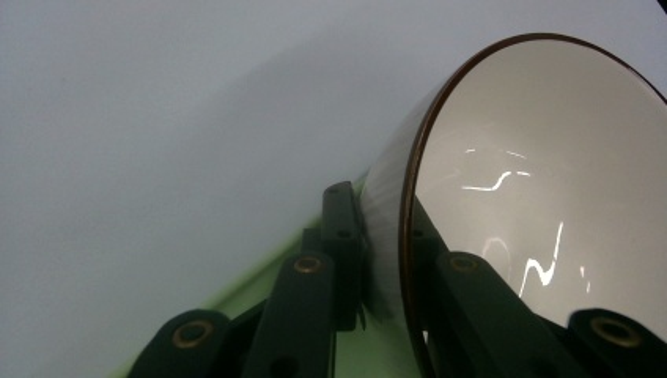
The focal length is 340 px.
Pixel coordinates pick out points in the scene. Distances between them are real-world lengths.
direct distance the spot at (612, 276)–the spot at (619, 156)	4.5 cm
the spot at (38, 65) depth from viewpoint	10.3 cm
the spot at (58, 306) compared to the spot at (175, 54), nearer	the spot at (58, 306)
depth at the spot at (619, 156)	11.9 cm
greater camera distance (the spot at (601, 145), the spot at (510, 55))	the spot at (601, 145)
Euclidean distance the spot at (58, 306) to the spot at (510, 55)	14.6 cm
